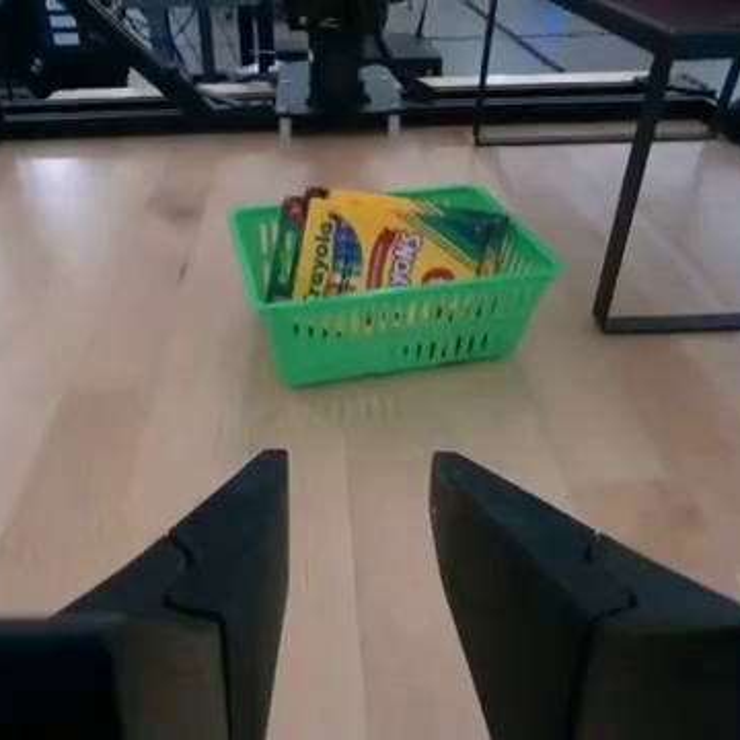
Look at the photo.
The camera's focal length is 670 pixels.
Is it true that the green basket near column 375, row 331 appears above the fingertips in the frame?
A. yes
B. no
A. yes

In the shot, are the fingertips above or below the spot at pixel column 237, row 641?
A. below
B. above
B. above

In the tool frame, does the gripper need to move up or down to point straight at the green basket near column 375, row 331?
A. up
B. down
B. down

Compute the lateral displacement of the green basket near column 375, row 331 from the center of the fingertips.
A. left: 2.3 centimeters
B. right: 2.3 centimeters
B. right: 2.3 centimeters

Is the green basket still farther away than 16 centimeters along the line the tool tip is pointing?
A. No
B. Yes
B. Yes

